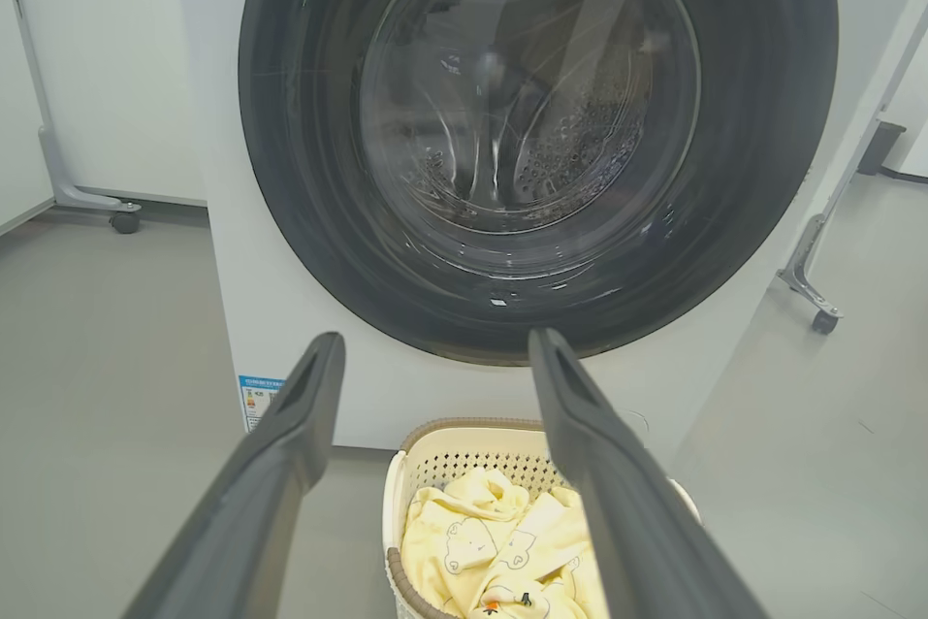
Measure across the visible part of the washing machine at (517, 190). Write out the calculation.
Physical size ≈ 50.6 cm
Edges: (208, 190), (797, 190)
Size in pixels = 797 - 208 = 589 px
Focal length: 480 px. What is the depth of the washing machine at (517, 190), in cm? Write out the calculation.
Distance = focal length · physical size / size in pixels = 480 · 50.6 / 589 = 41.2 cm
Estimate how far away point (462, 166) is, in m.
0.469
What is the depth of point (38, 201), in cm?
101.8
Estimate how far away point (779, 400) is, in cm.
82.4
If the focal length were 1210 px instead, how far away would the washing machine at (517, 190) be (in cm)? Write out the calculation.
Distance = focal length · physical size / size in pixels = 1210 · 50.6 / 589 = 103.9 cm
